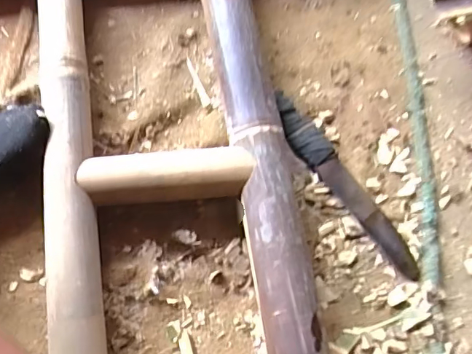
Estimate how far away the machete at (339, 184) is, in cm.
56.0
